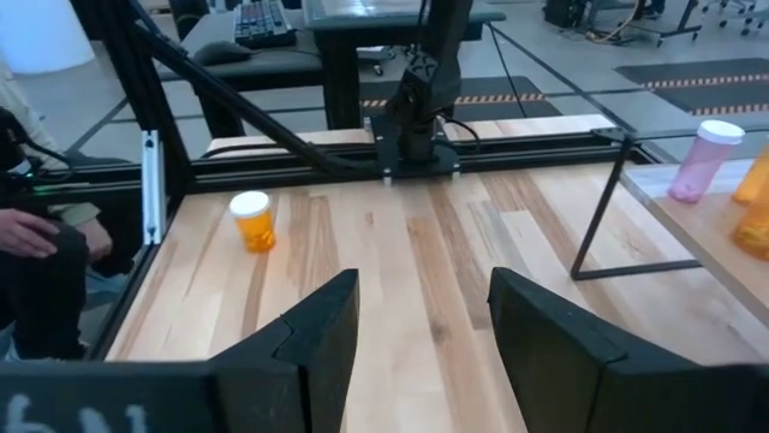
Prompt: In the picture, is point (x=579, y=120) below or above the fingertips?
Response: above

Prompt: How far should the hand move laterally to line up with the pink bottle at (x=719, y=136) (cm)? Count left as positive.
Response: -22.9

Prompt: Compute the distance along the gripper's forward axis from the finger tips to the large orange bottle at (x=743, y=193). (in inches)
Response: 7.9

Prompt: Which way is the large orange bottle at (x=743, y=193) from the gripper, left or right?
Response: right

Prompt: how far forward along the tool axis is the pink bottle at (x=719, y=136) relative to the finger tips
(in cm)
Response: 18.8

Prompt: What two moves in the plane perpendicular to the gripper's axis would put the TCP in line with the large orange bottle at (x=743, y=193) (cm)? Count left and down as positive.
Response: [-27.2, 3.4]

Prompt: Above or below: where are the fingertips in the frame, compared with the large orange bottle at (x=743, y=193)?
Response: below

